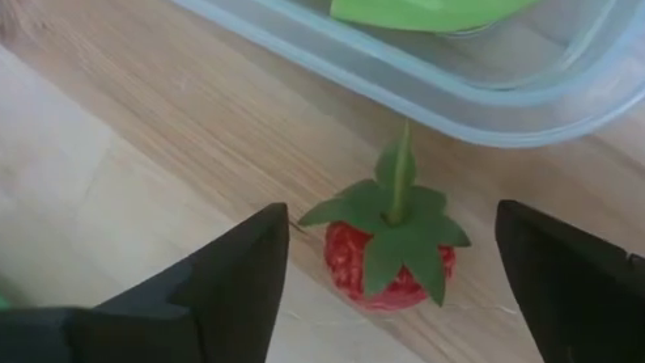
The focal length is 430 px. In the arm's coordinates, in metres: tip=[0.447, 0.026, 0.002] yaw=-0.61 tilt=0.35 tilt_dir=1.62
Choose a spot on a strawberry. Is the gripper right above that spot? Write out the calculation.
Strawberry: pixel (394, 235)
Going straight down, the gripper lands at: (395, 216)
Error right in the picture ≈ 0.001 m
Error up in the picture ≈ -0.003 m
Picture right, in the arm's axes = (cos(yaw), sin(yaw)) = (cos(-0.61), sin(-0.61)) = (0.820, -0.573)
Picture up, in the arm's axes = (-sin(yaw), cos(yaw)) = (0.573, 0.820)
Move = error right × picture right + error up × picture up = 0.001 × (0.820, -0.573) + (-0.003) × (0.573, 0.820) = (-0.001, -0.003) m
Goal = tip + move = (0.447, 0.026) + (-0.001, -0.003) = (0.446, 0.023) m
Distance to move = √((-0.001)² + (-0.003)²) = 0.003 m
Lined up (within 0.02 m)? 0.003 < 0.02, so yes
